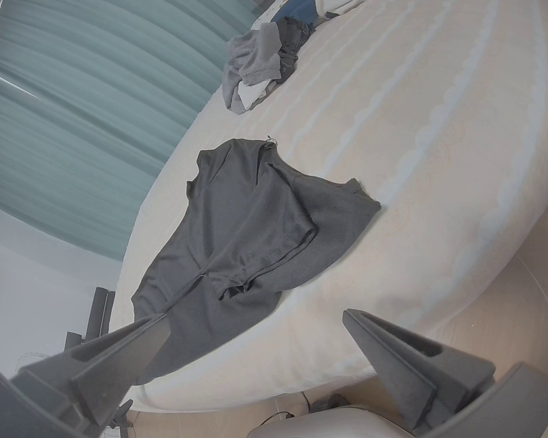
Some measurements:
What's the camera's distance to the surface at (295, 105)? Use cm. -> Maybe 29.5 centimetres.
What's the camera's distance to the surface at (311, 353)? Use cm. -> Maybe 13.2 centimetres.
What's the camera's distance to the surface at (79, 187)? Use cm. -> Maybe 132.6 centimetres.
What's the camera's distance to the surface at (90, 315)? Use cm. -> Maybe 142.0 centimetres.
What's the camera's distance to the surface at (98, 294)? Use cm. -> Maybe 161.2 centimetres.
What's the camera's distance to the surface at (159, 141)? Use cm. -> Maybe 142.4 centimetres.
